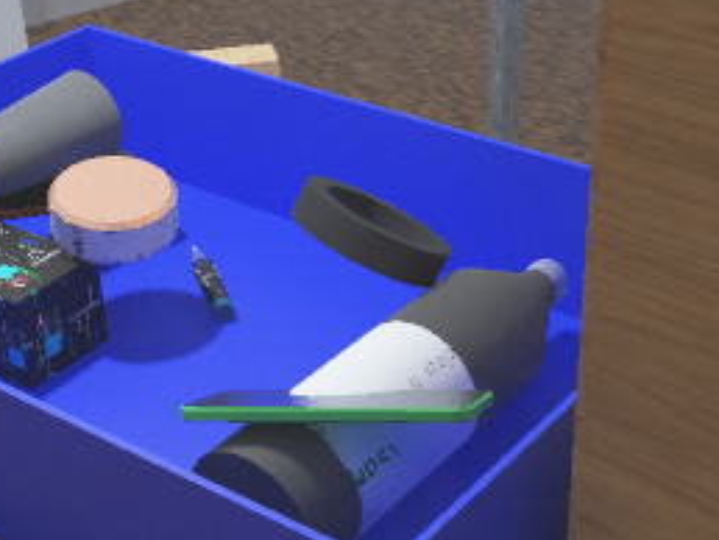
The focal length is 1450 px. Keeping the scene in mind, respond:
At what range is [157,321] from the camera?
1033 millimetres

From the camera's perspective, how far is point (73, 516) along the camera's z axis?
769 millimetres

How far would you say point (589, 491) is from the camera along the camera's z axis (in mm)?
678

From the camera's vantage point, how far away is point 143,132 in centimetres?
122.5

